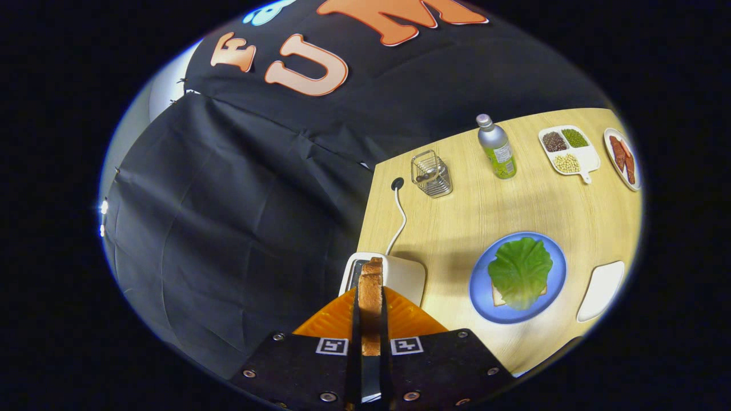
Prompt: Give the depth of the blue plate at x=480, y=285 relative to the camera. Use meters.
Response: That's 0.306 meters.

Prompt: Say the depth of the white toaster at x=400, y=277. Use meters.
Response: About 0.347 meters.

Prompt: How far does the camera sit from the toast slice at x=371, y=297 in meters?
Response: That's 0.114 meters.

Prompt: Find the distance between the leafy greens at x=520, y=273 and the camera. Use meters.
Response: Approximately 0.244 meters.

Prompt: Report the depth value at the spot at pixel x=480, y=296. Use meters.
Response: About 0.294 meters from the camera.

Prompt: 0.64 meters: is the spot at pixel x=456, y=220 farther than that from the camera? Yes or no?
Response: no

